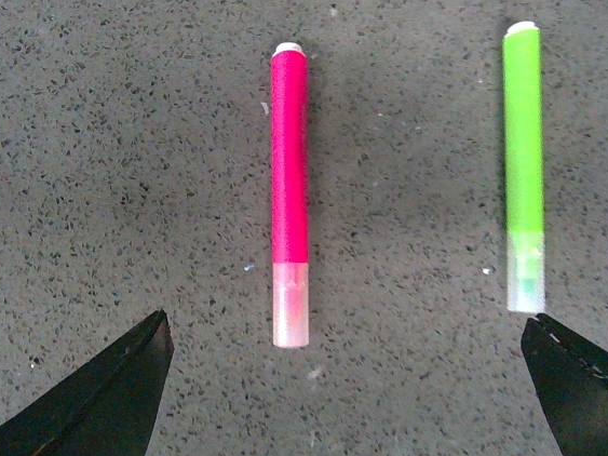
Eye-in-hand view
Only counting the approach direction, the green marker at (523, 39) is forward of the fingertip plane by 13 cm.
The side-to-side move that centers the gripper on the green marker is 9 cm right.
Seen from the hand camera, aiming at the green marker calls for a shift up.
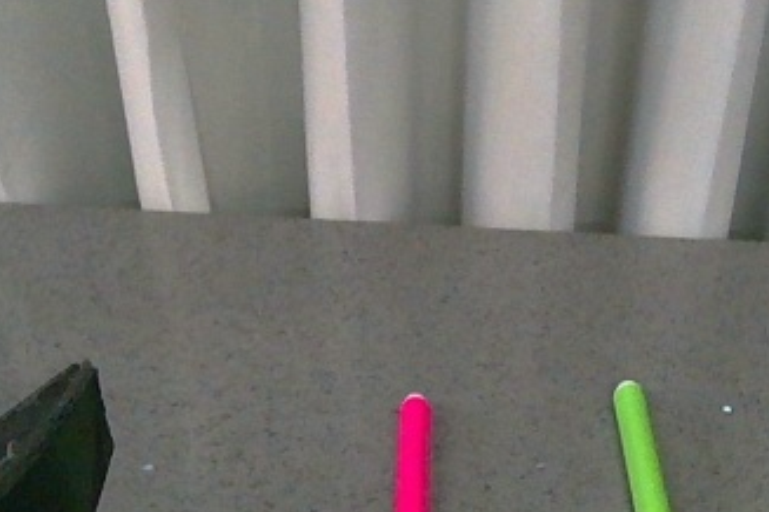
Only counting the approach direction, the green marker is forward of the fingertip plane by 23 cm.
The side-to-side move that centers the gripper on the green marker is 10 cm right.
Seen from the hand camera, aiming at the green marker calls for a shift down.
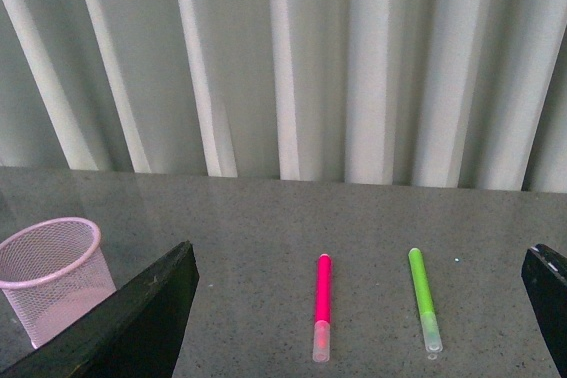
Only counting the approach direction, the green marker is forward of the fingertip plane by 22 cm.
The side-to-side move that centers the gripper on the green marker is 10 cm right.
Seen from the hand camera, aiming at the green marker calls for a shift down.
